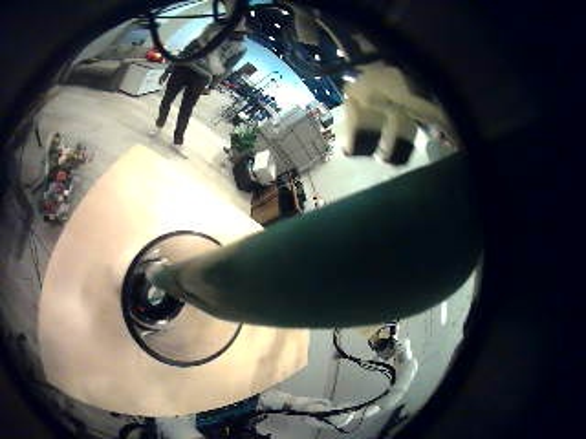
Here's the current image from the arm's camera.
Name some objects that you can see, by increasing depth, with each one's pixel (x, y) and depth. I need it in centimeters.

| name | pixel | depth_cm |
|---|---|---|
| green plant | [242, 138] | 138.5 |
| gray cabinet | [297, 141] | 159.3 |
| white box | [264, 169] | 162.8 |

